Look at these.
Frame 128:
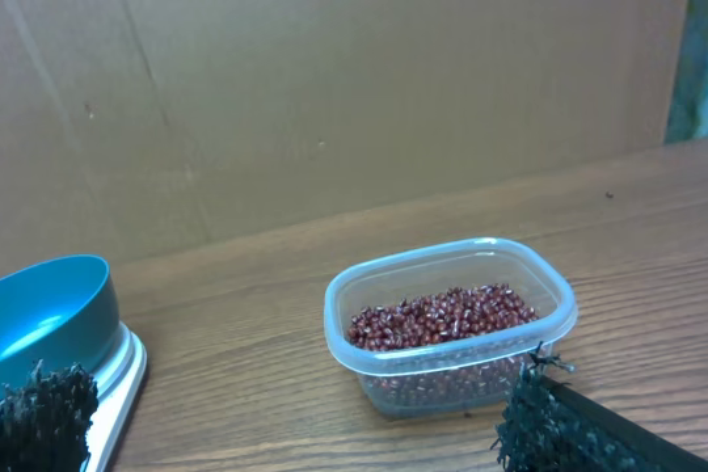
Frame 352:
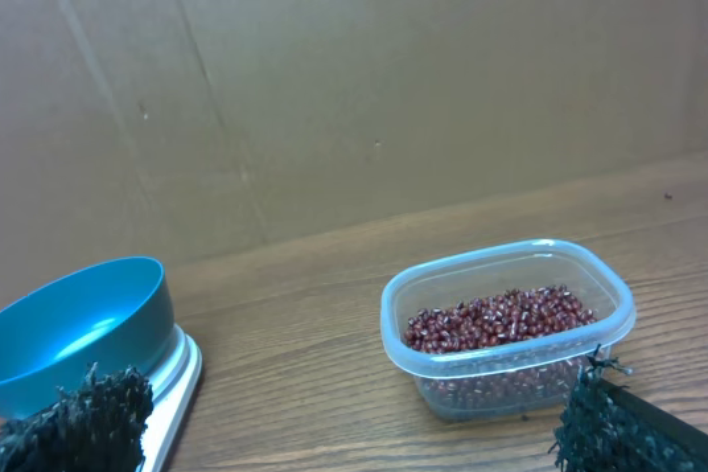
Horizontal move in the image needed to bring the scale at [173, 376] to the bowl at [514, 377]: right.
